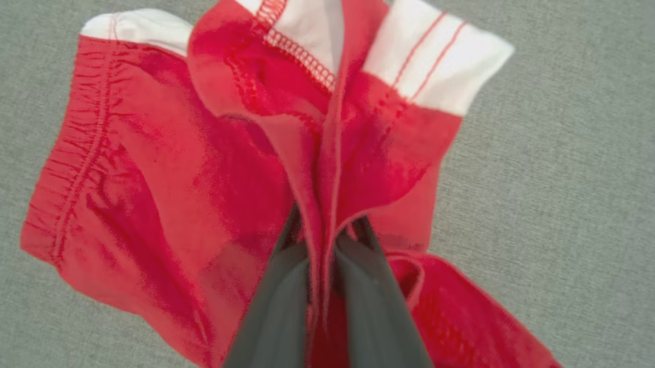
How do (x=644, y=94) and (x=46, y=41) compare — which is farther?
(x=644, y=94)

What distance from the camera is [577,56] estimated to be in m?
0.218

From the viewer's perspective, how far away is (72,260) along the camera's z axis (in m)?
0.179

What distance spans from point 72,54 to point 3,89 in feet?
0.147

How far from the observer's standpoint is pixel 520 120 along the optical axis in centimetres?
21.3

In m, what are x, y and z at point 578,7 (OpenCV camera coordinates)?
(0.154, -0.108, 0.219)

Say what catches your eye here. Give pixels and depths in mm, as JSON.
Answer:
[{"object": "shorts", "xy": [151, 180], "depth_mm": 170}]

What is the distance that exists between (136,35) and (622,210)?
11.44 inches

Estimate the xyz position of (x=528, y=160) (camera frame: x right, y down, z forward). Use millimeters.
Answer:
(117, -14, 214)

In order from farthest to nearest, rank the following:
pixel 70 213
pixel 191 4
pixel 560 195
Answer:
pixel 560 195 → pixel 191 4 → pixel 70 213

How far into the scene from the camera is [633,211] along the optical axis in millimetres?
221

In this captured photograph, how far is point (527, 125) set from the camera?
214 mm

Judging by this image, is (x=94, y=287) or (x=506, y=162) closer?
(x=94, y=287)

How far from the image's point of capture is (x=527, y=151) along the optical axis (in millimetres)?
214

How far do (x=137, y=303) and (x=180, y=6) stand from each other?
162mm

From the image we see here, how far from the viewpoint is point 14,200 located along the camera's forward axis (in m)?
0.194

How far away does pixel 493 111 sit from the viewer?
212 mm

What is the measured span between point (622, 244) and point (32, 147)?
34.6 cm
